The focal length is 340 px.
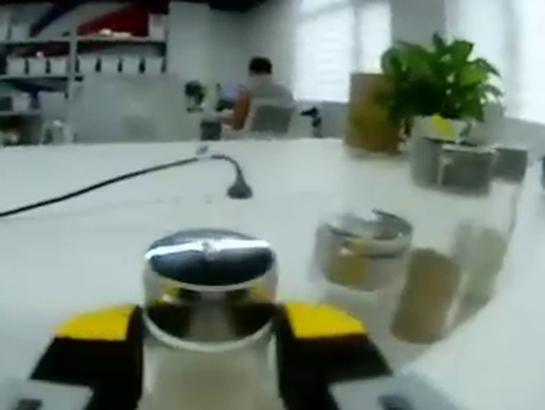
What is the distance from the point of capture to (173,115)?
130.4cm

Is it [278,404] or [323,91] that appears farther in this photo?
[323,91]

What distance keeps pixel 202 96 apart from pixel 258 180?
9.344ft

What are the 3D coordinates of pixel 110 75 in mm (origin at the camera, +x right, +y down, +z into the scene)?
(-676, -542, 1200)

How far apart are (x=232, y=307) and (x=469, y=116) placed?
3.145ft

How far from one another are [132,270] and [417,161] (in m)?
0.224

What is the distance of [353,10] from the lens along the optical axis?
3.102m

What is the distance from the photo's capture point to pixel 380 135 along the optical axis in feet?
3.275

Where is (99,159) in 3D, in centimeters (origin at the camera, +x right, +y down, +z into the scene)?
(-39.1, -9.7, 67.5)

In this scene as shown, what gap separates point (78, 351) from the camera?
7.5 centimetres

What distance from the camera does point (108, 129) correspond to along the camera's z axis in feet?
4.004

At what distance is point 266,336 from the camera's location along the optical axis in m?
0.111

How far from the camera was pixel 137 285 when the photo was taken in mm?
232

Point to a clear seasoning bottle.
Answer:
[210,304]

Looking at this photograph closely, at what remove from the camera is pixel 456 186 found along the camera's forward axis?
16.1 cm

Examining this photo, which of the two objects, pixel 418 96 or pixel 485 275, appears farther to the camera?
pixel 418 96

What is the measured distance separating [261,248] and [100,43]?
17.200ft

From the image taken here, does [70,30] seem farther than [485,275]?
Yes
